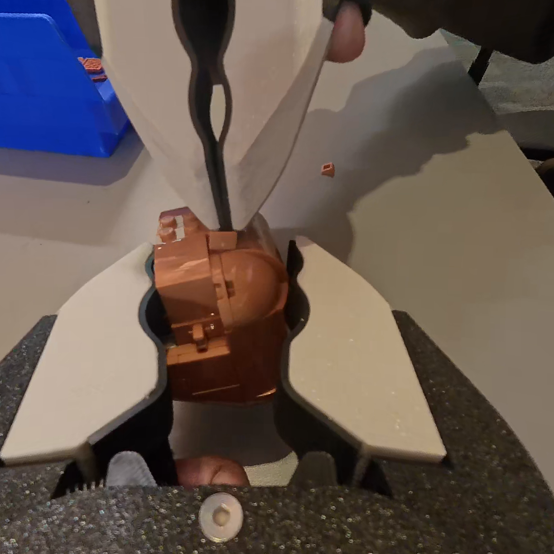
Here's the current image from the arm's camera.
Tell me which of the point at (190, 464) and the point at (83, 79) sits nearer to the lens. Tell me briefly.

Should be the point at (190, 464).

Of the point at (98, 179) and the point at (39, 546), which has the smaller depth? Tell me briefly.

The point at (39, 546), I think.

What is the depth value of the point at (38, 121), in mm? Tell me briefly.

I'd say 243 millimetres.

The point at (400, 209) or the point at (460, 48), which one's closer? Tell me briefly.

The point at (400, 209) is in front.

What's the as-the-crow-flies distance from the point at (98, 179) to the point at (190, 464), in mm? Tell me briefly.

224 millimetres

